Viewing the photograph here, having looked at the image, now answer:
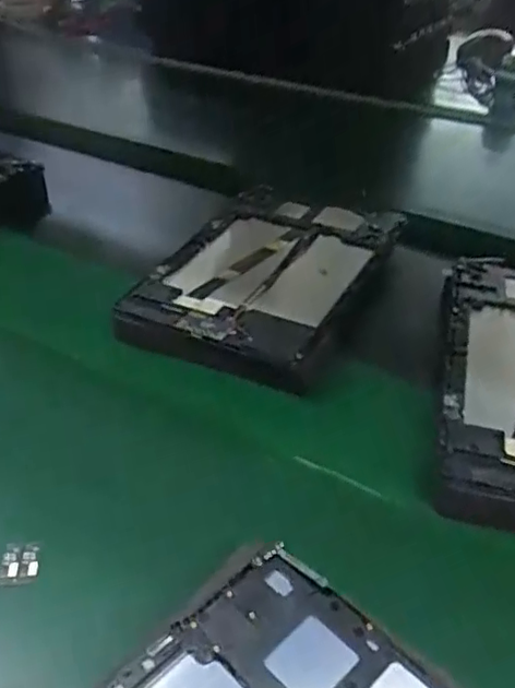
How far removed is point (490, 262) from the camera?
21.20 inches

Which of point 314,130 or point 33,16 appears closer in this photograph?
point 314,130

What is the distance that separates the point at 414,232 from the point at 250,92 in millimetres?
494

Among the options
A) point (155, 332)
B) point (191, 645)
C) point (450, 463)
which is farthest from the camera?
point (155, 332)

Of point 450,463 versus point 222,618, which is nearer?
point 222,618

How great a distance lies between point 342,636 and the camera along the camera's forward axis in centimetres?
28.3

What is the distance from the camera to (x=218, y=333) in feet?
1.472

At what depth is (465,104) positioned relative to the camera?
3.105 feet

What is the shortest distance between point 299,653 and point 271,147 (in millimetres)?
865

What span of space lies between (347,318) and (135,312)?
0.153 m

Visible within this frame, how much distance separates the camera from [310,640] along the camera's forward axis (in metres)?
0.281

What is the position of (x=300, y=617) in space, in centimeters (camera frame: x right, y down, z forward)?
(1.9, 12.0, 28.9)

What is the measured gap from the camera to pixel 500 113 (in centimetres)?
92.4

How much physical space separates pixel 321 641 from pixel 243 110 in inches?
34.27

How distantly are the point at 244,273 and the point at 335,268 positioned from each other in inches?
2.85

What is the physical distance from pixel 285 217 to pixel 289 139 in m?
0.479

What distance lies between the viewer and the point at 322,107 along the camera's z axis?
103.8 centimetres

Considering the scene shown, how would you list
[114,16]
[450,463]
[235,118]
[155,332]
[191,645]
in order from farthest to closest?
[114,16]
[235,118]
[155,332]
[450,463]
[191,645]

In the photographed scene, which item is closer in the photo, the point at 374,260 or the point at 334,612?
the point at 334,612

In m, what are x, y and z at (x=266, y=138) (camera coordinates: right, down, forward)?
(0.014, -0.312, 1.026)

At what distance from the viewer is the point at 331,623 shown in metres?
0.288

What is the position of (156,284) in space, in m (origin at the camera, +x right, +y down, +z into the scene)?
(-0.077, -0.045, 0.510)

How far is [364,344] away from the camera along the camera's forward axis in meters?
0.476
